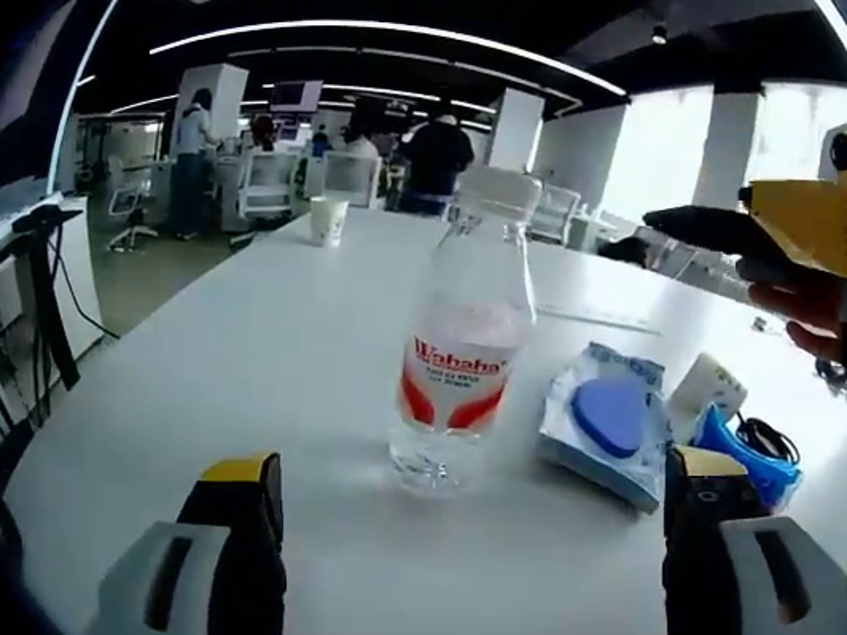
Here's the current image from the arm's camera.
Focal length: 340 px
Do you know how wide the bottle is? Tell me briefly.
Around 45 millimetres across.
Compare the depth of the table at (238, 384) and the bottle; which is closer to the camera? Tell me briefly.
The nearer one is the bottle.
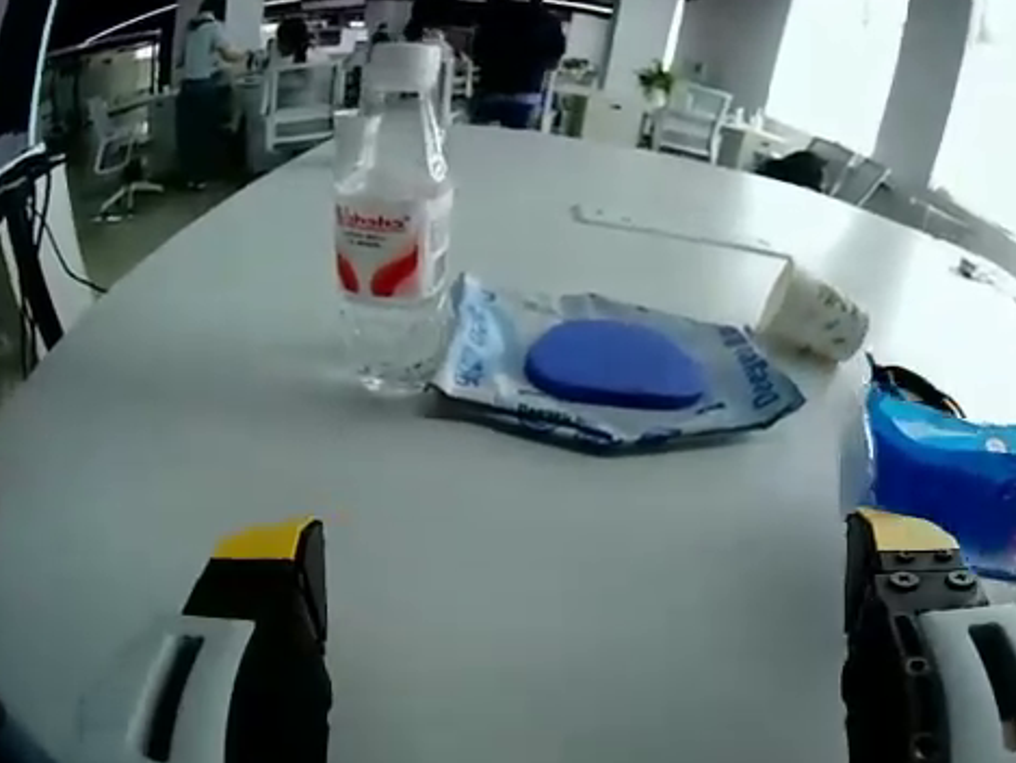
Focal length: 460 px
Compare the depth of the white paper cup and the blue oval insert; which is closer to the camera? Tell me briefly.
The nearer one is the blue oval insert.
